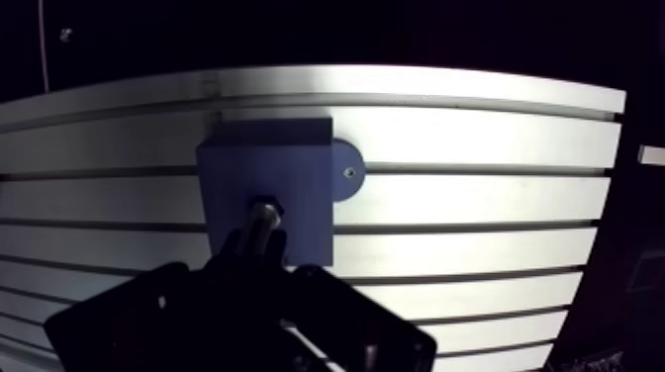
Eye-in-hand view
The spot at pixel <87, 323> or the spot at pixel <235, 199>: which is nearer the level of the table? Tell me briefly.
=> The one that's lower is the spot at pixel <235, 199>.
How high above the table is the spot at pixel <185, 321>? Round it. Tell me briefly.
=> Relative to the table, the height of the spot at pixel <185, 321> is 0.18m.
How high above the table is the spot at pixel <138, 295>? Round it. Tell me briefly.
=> Measured up from the table, the spot at pixel <138, 295> is at 0.17m.
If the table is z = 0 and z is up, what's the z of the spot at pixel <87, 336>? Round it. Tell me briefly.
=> The spot at pixel <87, 336> is 0.19m above the table.
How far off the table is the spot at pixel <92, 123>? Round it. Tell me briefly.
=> Relative to the table, the height of the spot at pixel <92, 123> is 0.00m.
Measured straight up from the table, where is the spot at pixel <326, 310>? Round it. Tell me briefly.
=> The spot at pixel <326, 310> is 0.17m above the table.
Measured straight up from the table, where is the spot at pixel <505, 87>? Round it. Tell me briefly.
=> Relative to the table, the height of the spot at pixel <505, 87> is 0.00m.
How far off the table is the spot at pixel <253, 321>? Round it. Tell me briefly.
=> Relative to the table, the height of the spot at pixel <253, 321> is 0.18m.
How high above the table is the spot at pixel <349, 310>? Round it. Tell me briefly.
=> Measured up from the table, the spot at pixel <349, 310> is at 0.17m.
